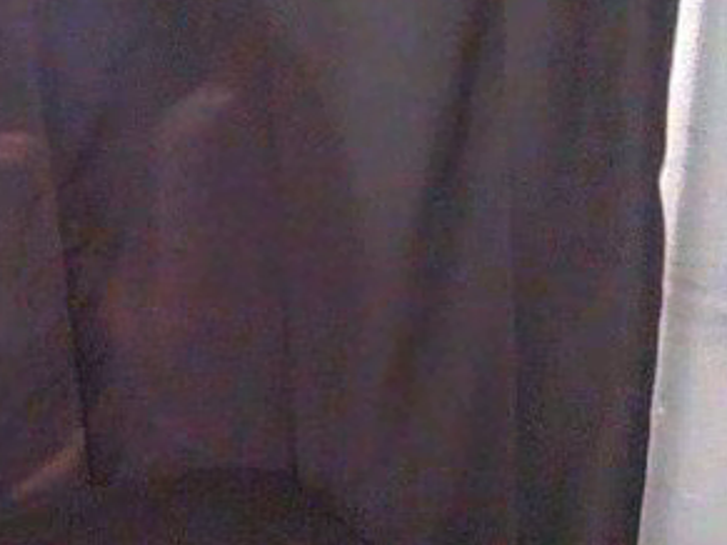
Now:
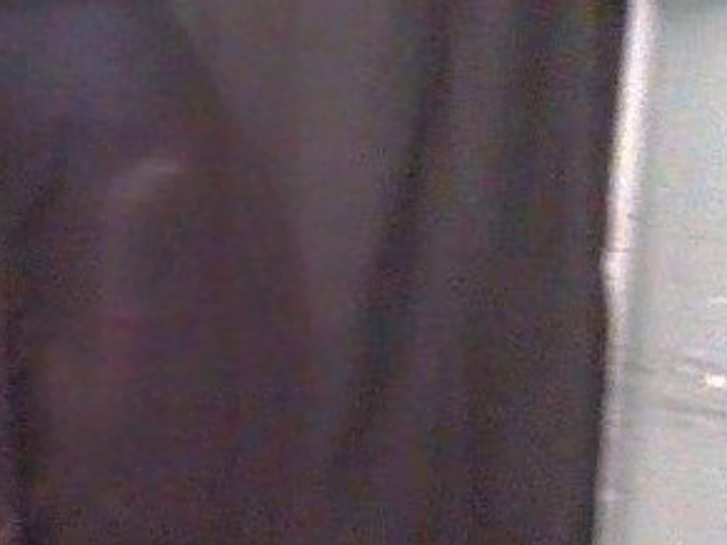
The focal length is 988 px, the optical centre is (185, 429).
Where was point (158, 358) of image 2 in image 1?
[212, 286]
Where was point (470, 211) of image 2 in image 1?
[522, 128]
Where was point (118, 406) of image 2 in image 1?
[175, 333]
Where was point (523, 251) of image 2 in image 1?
[575, 167]
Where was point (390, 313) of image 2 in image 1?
[441, 233]
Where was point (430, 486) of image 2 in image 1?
[481, 402]
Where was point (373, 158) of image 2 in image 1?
[423, 77]
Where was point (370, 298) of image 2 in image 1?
[421, 219]
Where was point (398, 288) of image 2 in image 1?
[449, 208]
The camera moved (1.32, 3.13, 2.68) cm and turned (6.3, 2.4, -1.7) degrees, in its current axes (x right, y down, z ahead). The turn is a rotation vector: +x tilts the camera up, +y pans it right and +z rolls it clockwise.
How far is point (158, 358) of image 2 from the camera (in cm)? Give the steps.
In image 1: (212, 286)
Lens distortion: small
With the camera's turn undone = (212, 286) rotated by (-6.3, -2.4, 1.7) degrees = (173, 396)
Parallax in y = 396 − 358 = 38 px
Pixels from centre = 396 − 429 = -33 px
Depth = (focal length × move down − pixels from centre × move ahead) / parallax = (988 × 3.13 − (-33) × 2.68) / 38 = (3092.44 − (-88.44)) / 38 = 3180.88 / 38 = 83.7 cm
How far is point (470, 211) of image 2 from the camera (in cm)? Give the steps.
In image 1: (522, 128)
Lens distortion: small
With the camera's turn undone = (522, 128) rotated by (-6.3, -2.4, 1.7) degrees = (475, 255)
Parallax in y = 255 − 211 = 44 px
Pixels from centre = 255 − 429 = -174 px
Depth = (focal length × move down − pixels from centre × move ahead) / parallax = (988 × 3.13 − (-174) × 2.68) / 44 = (3092.44 − (-466.32)) / 44 = 3558.76 / 44 = 80.9 cm
